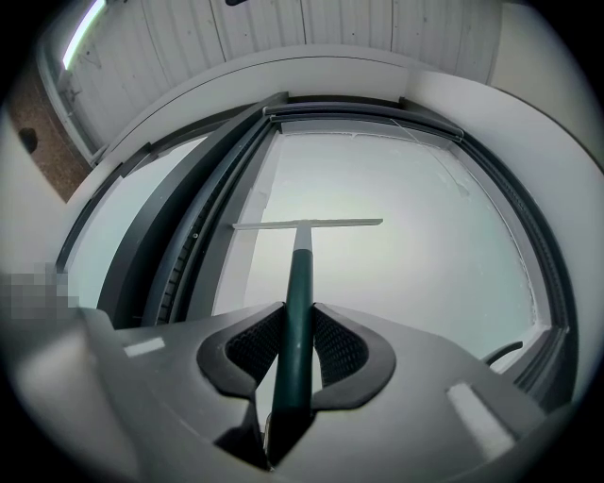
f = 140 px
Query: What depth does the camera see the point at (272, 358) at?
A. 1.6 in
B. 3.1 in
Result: B
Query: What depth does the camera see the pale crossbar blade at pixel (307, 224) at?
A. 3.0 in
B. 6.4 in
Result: B
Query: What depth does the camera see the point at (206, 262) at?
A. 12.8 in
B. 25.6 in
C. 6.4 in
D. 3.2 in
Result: C
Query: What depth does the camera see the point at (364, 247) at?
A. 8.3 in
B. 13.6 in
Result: A
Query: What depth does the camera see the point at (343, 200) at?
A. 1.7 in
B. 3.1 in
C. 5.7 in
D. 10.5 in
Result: D
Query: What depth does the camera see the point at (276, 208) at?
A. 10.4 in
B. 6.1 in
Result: A
